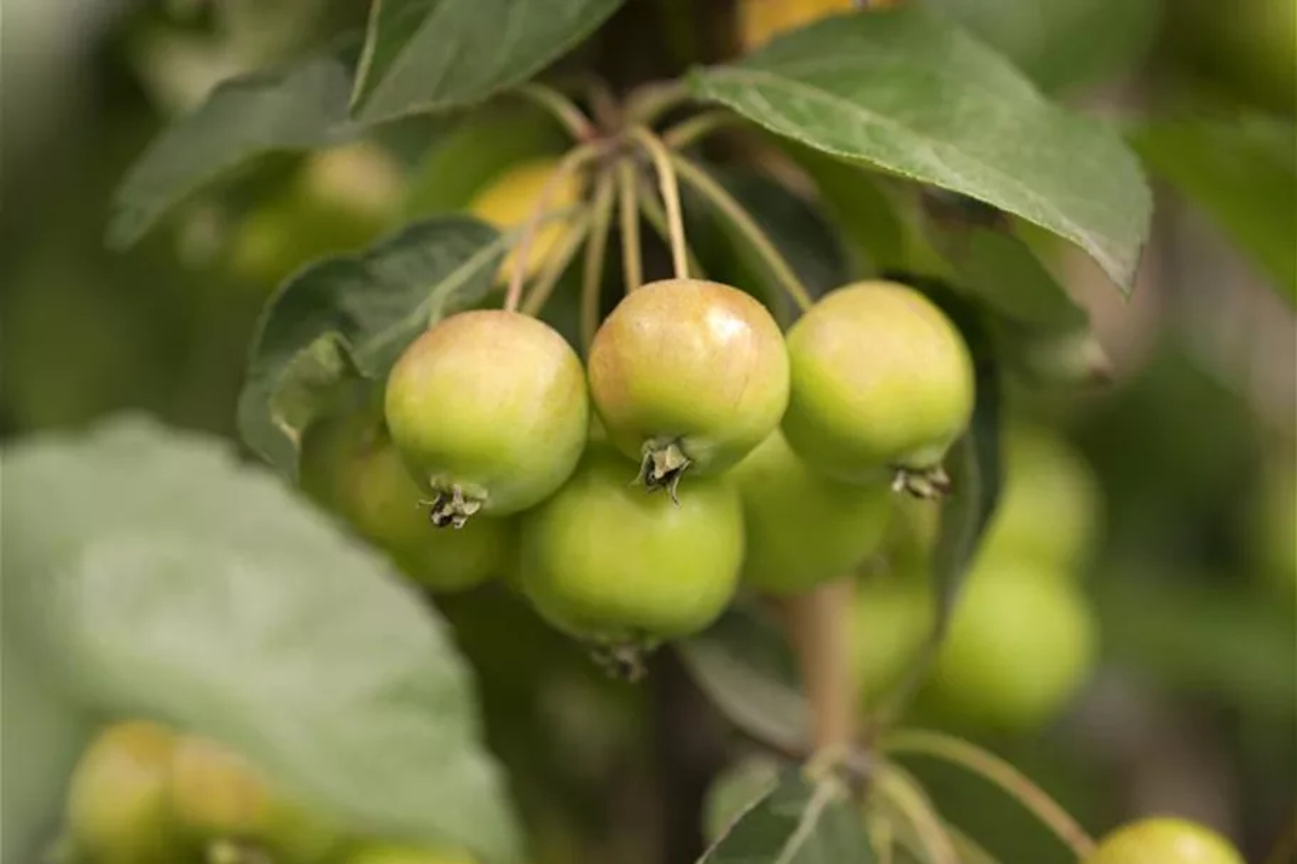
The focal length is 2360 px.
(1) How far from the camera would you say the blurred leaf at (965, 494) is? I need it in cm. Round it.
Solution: 31cm
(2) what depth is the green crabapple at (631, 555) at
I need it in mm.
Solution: 280mm
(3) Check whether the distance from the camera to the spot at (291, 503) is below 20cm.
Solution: Nope
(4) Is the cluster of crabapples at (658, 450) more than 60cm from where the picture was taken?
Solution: Nope
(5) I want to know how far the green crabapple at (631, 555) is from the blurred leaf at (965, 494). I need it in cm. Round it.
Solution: 5cm
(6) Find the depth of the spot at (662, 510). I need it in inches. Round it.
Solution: 11in
